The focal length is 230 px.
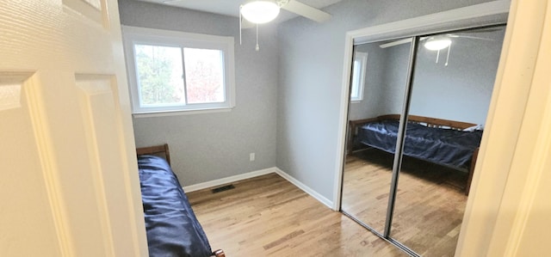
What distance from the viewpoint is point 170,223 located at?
1483mm

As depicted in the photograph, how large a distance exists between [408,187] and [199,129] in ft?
8.07

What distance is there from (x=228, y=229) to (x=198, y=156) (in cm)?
112

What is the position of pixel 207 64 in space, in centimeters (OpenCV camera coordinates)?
(-87, -82, 298)

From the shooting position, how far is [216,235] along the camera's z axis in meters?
2.27

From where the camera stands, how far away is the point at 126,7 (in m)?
2.36

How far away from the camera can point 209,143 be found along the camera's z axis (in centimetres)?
312

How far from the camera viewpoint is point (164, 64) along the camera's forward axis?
2.72 m

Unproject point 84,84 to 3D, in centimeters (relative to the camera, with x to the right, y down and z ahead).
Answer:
(-37, -8, 45)

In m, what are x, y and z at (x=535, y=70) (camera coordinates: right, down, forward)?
(0.41, -0.09, 0.36)

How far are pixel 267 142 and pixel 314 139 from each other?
926 mm

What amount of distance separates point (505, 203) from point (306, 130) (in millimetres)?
2603

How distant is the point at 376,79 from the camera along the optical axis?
2.24 meters

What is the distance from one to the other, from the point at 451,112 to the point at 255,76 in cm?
225

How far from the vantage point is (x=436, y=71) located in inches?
72.6

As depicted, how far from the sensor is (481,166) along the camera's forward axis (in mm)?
452

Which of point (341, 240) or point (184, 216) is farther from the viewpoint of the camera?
point (341, 240)

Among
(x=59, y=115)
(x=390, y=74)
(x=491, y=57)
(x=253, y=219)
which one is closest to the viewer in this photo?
(x=59, y=115)

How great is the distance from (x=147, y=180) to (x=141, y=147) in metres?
0.84

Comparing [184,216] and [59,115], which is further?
[184,216]

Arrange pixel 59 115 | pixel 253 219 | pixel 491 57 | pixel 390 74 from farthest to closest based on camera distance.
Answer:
pixel 253 219, pixel 390 74, pixel 491 57, pixel 59 115

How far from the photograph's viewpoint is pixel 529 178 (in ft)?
1.23

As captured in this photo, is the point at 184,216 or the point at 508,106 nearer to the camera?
the point at 508,106
